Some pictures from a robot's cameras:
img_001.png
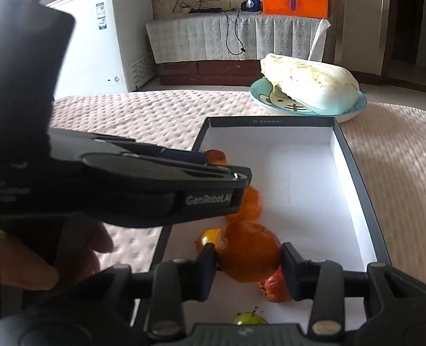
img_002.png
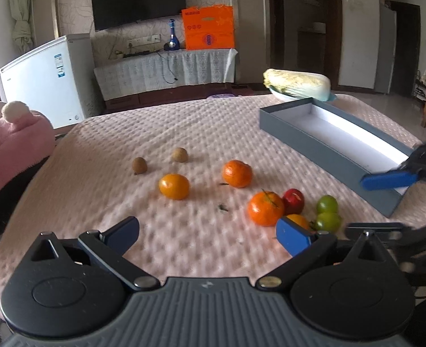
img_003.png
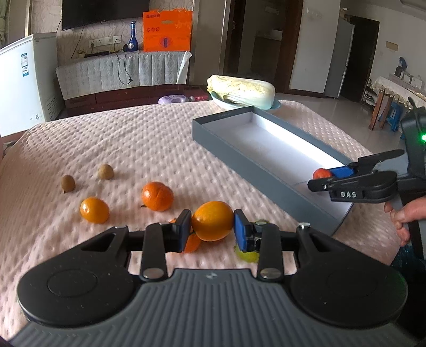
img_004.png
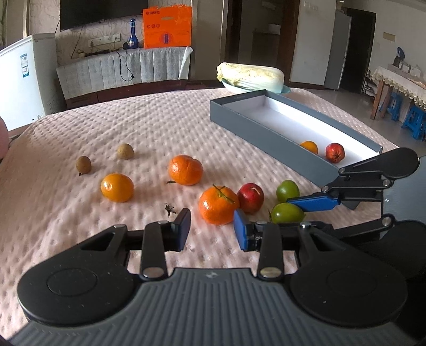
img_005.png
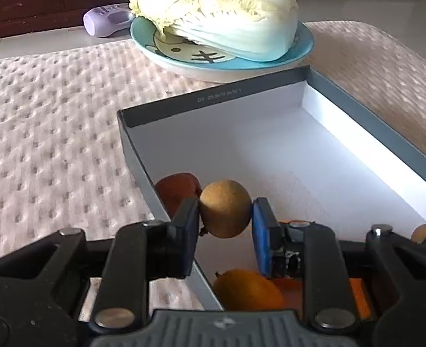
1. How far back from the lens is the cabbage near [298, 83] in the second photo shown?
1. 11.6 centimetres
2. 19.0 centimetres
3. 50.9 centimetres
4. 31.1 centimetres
3
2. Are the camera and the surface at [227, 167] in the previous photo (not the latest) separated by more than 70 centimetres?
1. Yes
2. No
2
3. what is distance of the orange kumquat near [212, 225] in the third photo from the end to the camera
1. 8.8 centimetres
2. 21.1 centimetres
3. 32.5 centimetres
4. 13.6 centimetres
4
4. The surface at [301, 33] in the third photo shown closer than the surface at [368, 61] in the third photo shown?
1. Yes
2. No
1
